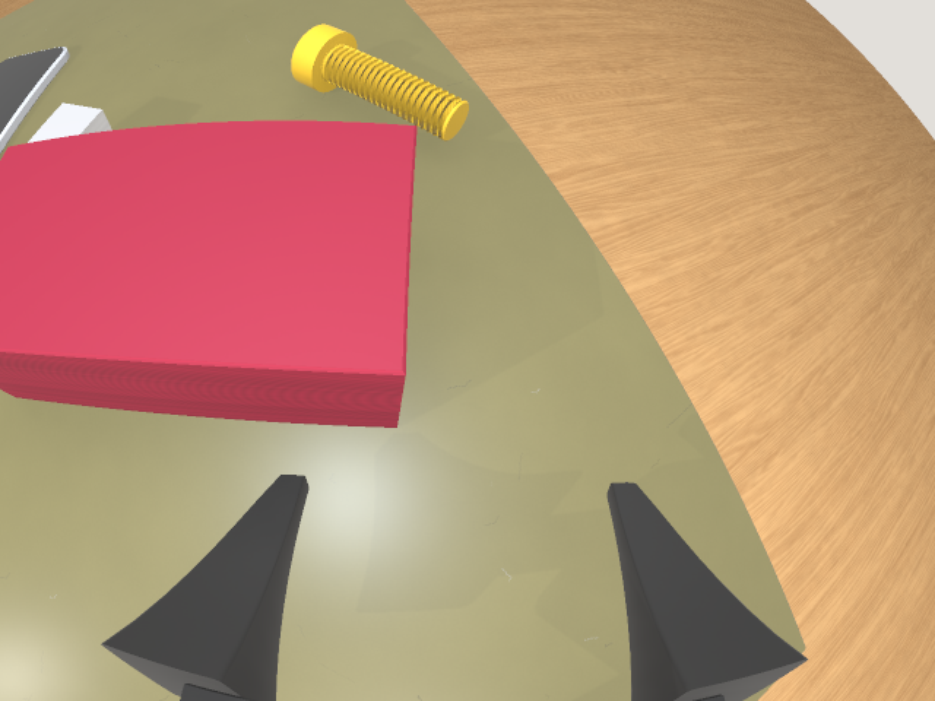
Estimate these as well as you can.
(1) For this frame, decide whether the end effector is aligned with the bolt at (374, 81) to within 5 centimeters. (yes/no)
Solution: no
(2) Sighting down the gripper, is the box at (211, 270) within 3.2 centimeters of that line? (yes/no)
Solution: no
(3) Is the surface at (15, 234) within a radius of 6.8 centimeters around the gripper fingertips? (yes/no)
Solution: no
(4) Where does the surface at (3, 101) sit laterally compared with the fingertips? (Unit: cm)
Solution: left 27.1 centimeters
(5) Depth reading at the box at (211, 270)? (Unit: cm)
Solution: 10.2 centimeters
